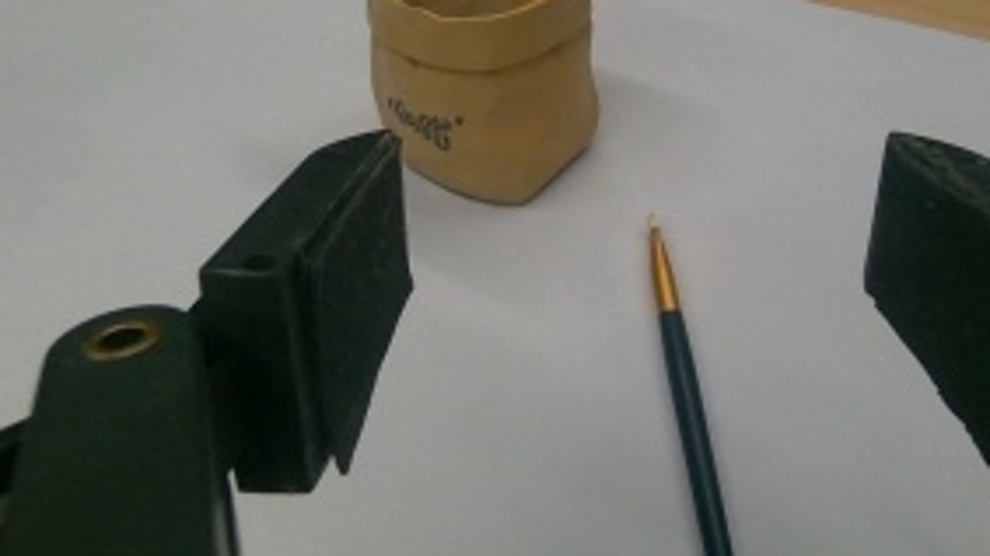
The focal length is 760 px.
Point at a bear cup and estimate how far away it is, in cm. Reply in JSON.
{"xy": [481, 47], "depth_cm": 23.2}
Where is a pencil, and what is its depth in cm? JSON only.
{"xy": [669, 316], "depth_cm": 22.6}
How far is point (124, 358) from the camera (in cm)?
6.2
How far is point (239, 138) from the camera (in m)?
0.321
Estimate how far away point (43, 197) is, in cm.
29.7
